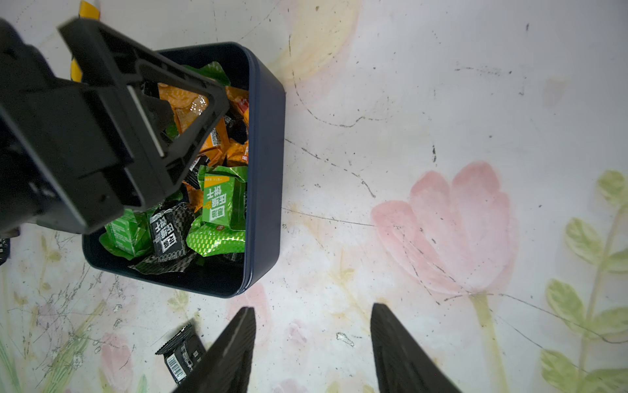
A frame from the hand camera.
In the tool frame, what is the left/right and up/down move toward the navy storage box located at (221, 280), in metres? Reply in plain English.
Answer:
The sideways and vertical offset from the gripper's axis to the navy storage box located at (221, 280) is 0.082 m left and 0.067 m down.
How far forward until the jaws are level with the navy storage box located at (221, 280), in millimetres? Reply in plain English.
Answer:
The fingertips would come level with the navy storage box located at (221, 280) after a forward move of 82 mm.
